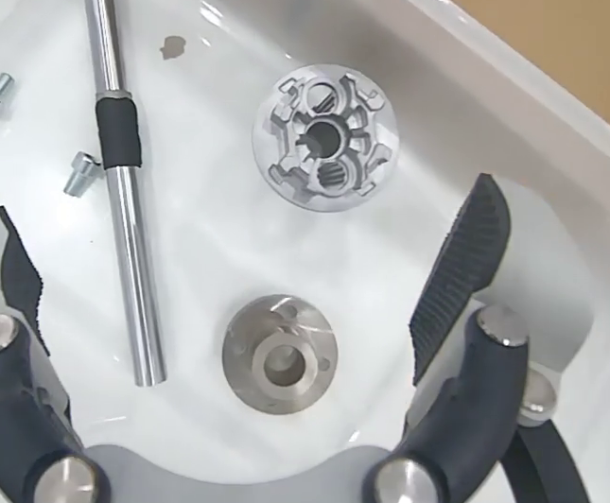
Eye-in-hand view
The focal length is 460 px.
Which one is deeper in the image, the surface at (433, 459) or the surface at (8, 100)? the surface at (8, 100)
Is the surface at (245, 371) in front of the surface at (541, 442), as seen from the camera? no
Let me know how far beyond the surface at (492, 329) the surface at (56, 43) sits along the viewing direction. 12.3 cm
